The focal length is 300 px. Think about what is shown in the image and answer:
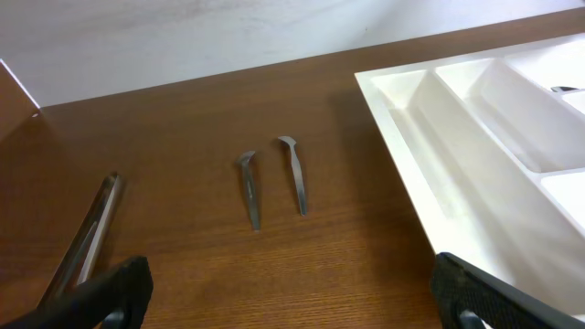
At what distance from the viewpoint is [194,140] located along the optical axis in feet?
1.41

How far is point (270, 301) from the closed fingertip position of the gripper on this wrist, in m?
0.16

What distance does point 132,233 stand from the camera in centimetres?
31.6

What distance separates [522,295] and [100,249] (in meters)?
0.35

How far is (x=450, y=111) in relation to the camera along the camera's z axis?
32.9 cm

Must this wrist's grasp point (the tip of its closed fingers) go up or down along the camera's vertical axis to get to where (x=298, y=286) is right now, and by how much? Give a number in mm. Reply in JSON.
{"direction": "down", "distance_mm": 66}

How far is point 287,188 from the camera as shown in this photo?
12.91 inches

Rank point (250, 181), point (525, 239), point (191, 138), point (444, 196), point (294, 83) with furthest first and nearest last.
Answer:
point (294, 83), point (191, 138), point (250, 181), point (444, 196), point (525, 239)

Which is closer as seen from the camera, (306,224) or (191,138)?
(306,224)

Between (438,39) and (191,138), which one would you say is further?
(438,39)

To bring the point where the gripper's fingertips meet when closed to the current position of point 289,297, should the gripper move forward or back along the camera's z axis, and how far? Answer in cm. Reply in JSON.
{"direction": "forward", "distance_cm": 14.2}

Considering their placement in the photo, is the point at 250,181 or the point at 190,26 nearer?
the point at 250,181

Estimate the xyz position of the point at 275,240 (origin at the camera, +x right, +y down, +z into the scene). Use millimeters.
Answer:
(-17, 71, 279)

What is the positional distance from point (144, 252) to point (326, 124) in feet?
0.87

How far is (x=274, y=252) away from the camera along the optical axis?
0.886ft

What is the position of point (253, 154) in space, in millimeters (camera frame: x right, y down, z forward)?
(-52, -13, 381)

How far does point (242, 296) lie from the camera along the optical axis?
9.60 inches

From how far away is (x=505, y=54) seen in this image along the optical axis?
36.9 centimetres

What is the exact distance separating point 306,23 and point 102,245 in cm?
47.9

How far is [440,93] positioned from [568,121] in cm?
12.1

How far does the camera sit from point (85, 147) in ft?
1.53

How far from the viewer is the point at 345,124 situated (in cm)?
39.8

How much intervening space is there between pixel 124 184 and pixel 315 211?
0.839 ft

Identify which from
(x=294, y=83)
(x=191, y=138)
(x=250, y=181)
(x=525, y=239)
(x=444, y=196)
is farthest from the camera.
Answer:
(x=294, y=83)

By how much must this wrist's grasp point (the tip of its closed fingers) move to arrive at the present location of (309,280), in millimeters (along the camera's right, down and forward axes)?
(14, 61, 150)

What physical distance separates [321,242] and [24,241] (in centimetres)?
33.9

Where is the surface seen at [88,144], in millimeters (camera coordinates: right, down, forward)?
(-331, -33, 473)
